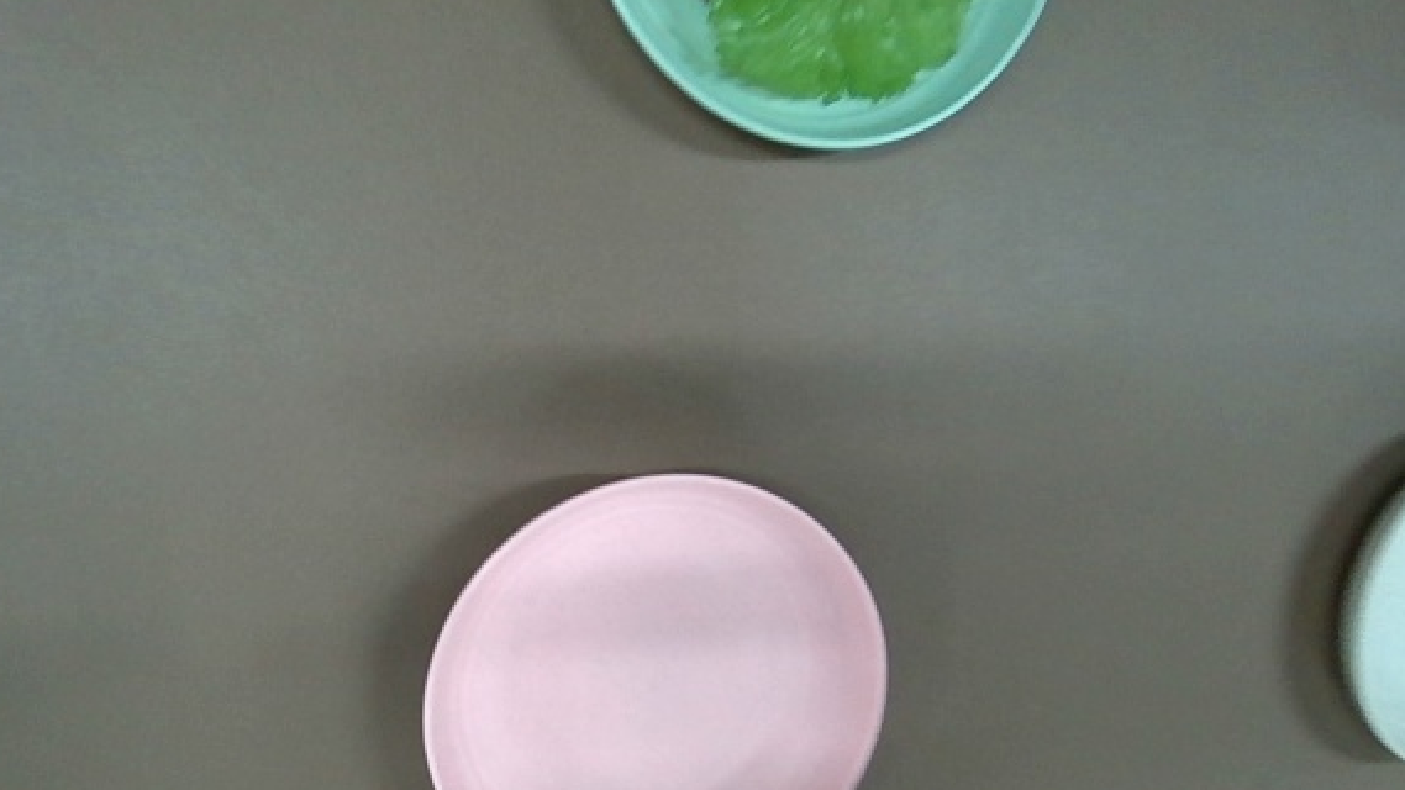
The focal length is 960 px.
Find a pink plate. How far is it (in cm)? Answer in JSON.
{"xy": [658, 680], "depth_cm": 42.4}
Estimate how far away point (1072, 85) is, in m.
0.412
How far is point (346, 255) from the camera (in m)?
0.357
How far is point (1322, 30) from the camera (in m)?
0.435
